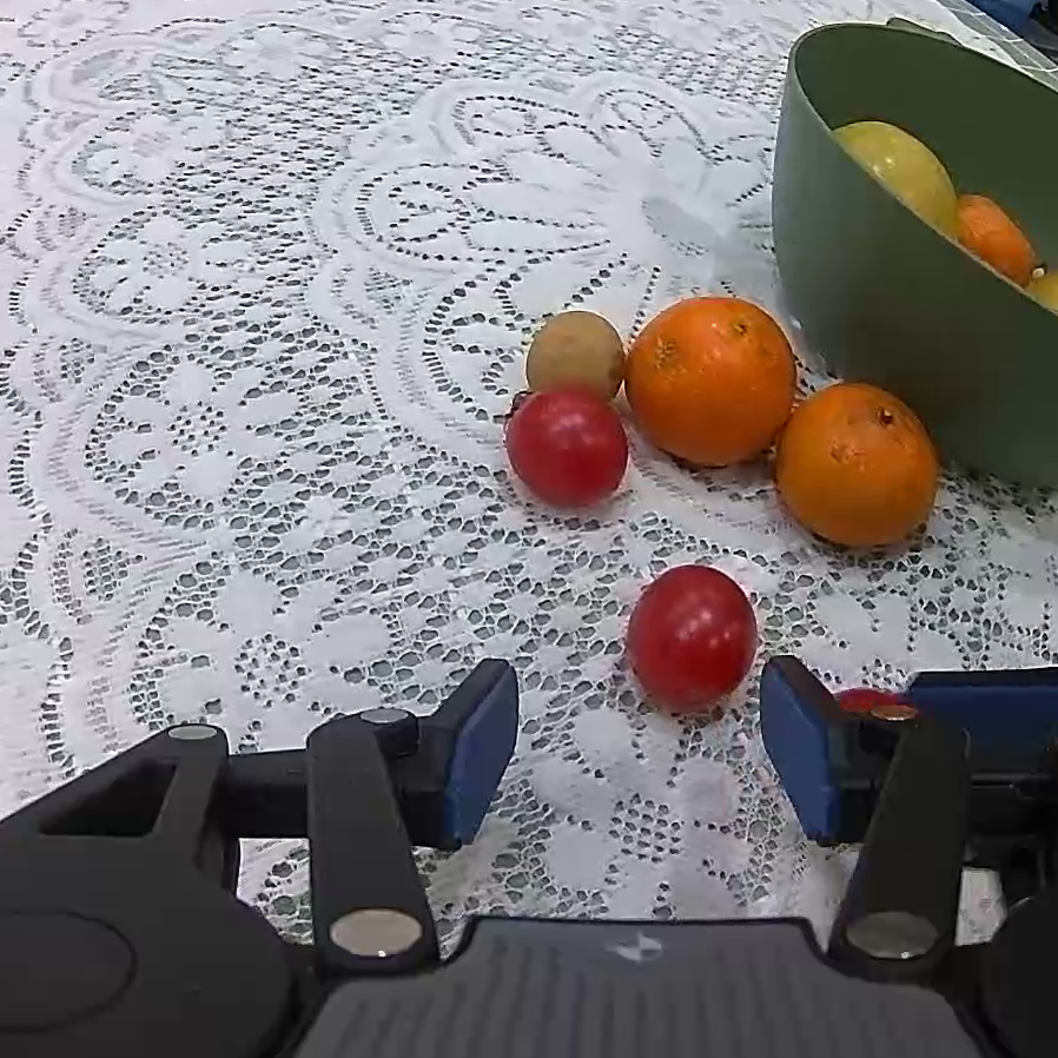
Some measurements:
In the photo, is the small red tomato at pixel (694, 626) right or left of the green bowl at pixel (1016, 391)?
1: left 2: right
1
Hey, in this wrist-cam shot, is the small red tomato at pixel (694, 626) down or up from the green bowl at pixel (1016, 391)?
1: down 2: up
1
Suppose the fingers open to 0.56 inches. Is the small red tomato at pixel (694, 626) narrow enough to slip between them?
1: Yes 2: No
2
